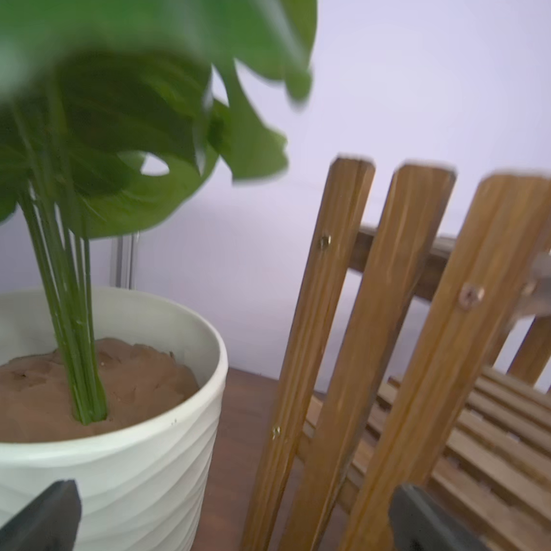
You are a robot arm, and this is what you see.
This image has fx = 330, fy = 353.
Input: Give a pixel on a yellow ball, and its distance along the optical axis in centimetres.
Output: I'd need a view that shows the yellow ball, and this one doesn't.
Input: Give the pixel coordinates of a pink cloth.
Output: This image doesn't seem to have a pink cloth in it.
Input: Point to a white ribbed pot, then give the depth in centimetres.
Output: 47,466, 14.5 cm
